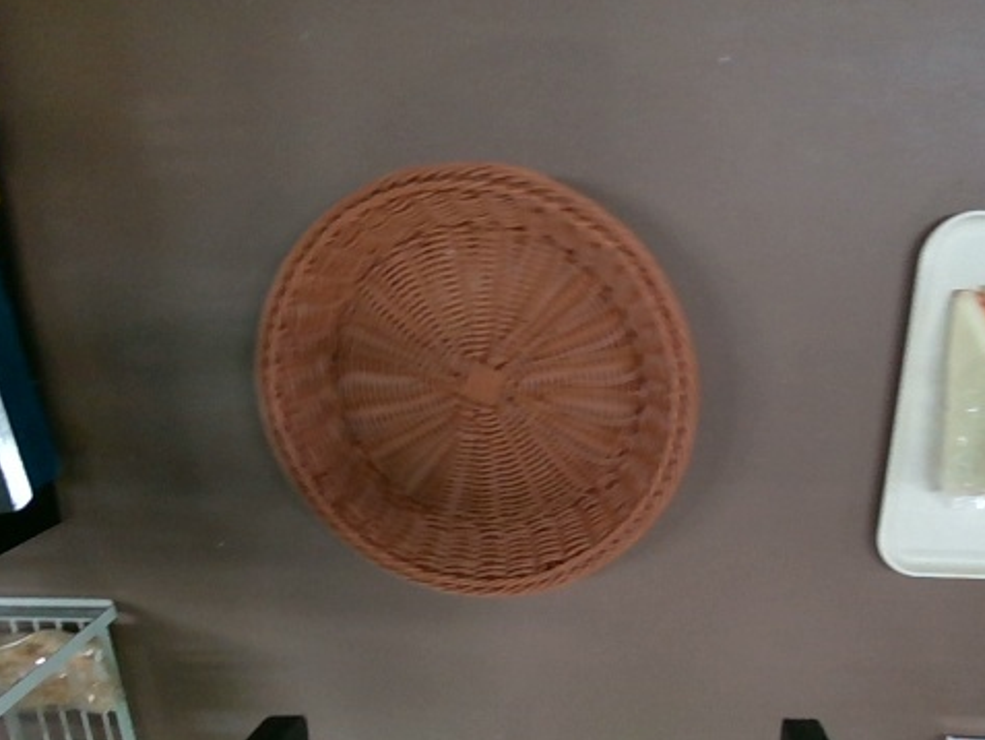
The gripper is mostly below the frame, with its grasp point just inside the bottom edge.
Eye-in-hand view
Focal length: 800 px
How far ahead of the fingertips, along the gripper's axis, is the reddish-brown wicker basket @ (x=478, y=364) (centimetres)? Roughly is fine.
approximately 42 centimetres
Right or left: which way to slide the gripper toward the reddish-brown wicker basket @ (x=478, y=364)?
left
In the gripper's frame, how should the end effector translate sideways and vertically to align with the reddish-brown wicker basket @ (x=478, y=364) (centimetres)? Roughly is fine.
left 8 centimetres, then up 6 centimetres
